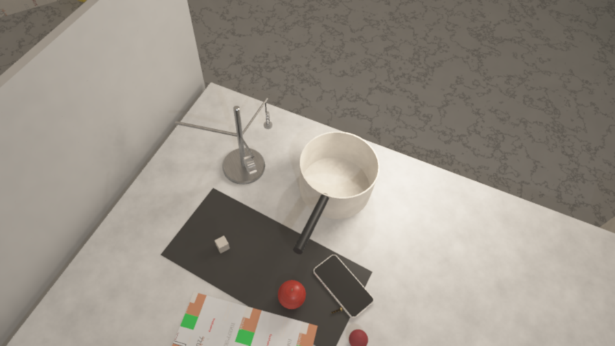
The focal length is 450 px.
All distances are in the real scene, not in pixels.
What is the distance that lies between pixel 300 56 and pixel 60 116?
1.781m

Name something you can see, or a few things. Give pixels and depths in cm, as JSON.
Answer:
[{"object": "ball", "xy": [358, 338], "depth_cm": 96.5}, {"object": "pot", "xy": [336, 176], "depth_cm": 122.9}, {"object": "phone", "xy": [343, 286], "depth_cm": 105.8}, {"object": "gear", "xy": [250, 165], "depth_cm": 106.3}]

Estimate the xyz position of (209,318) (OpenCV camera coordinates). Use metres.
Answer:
(-0.221, 0.329, 1.011)

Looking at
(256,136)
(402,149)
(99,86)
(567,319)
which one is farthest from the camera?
(402,149)

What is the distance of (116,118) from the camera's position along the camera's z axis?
1.084m

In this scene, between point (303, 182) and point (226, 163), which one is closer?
point (303, 182)

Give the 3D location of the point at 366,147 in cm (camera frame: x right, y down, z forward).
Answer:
(15.5, -6.5, 116.7)

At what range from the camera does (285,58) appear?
2.528 m

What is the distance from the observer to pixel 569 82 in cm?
253.5

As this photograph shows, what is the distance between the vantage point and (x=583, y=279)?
1.107 metres

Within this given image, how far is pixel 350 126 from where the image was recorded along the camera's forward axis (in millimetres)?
2288

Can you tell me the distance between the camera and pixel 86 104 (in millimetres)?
968

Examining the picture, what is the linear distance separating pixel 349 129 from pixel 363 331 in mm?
1418

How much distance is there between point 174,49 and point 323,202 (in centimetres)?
58.5

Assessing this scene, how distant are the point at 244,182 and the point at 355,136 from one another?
1.043ft

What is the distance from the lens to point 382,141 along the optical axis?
7.376 feet

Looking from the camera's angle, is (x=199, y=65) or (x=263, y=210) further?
(x=199, y=65)

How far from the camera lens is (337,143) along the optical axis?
121.0 centimetres
